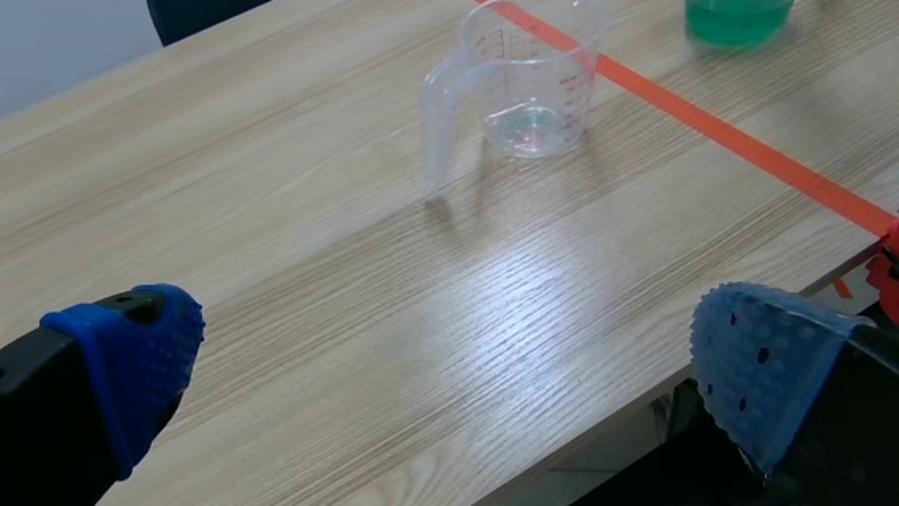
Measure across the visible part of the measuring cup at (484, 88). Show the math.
True span ≈ 11.2 cm
Edges: (422, 109), (595, 53)
Span in pixels = √((595 − 422)² + (109 − 53)²) = 182 px
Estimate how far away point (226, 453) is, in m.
0.337
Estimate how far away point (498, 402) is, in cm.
32.6
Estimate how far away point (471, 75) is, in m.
0.386
